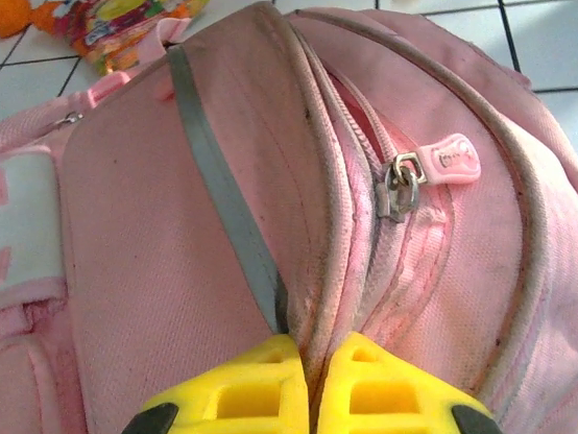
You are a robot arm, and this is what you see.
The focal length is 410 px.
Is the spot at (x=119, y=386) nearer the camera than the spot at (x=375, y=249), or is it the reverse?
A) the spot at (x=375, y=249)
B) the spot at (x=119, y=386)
A) the spot at (x=375, y=249)
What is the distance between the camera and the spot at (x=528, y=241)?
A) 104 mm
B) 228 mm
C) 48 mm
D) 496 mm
A) 104 mm
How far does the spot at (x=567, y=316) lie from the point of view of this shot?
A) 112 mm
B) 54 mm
A) 112 mm
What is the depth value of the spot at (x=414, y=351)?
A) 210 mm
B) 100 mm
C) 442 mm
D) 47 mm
B) 100 mm
